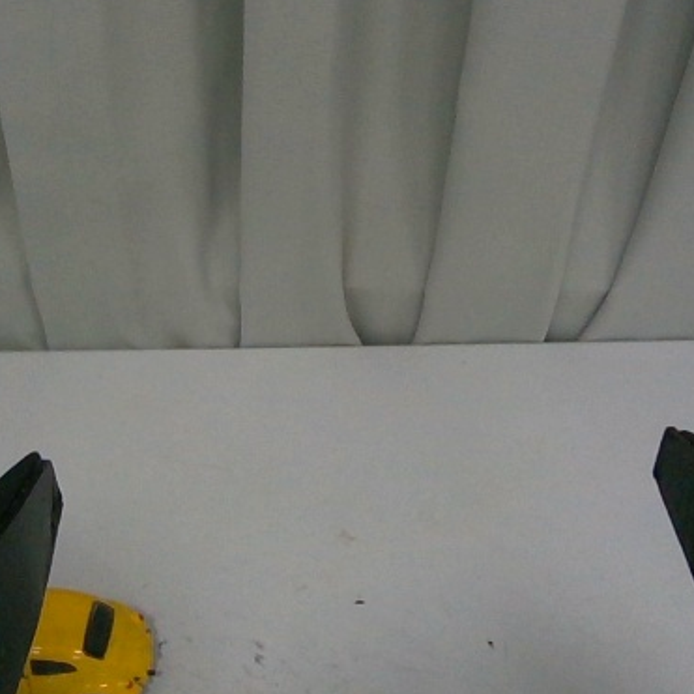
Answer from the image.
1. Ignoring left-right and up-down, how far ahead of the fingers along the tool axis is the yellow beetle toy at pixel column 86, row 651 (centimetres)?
12.5
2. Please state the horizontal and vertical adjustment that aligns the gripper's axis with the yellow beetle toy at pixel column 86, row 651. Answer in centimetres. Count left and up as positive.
[+8.6, -22.9]
